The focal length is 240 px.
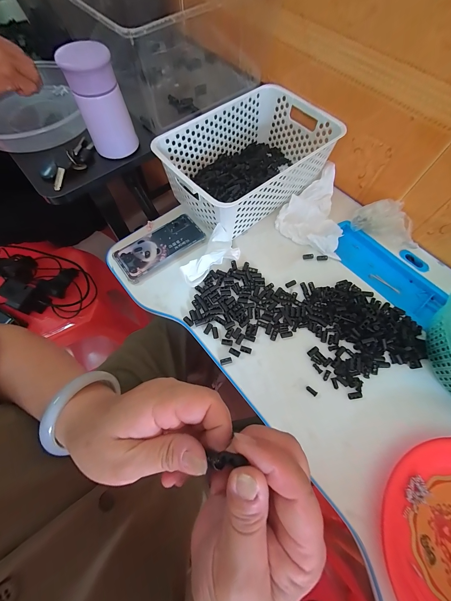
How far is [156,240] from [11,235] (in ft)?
1.829

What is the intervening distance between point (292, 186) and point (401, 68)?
0.214 metres

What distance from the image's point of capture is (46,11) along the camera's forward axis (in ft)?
1.946

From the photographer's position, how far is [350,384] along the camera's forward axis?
360mm

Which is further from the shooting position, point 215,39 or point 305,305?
point 215,39

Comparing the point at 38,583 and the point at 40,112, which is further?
the point at 40,112

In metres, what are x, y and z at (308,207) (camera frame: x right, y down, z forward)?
(0.172, -0.191, 0.490)

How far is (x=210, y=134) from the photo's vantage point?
487 millimetres

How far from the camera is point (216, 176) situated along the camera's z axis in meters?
0.490

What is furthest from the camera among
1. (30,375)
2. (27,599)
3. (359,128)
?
(359,128)

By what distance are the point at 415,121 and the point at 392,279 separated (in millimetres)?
259

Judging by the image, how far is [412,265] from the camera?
1.517ft

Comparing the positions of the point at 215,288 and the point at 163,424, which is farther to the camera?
the point at 215,288

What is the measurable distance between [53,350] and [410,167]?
62.1 cm

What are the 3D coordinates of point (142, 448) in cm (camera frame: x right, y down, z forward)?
(-5.1, 9.2, 14.8)

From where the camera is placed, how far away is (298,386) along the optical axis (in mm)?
361

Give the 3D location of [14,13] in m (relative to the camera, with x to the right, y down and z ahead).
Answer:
(-0.545, -0.742, 0.614)

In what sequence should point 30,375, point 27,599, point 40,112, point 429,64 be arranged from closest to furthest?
point 27,599 < point 30,375 < point 429,64 < point 40,112

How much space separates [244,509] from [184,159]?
0.540 m

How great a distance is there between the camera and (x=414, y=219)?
1.506ft

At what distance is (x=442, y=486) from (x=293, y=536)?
342mm

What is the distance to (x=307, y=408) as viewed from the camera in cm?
34.7

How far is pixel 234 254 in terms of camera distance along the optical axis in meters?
0.445
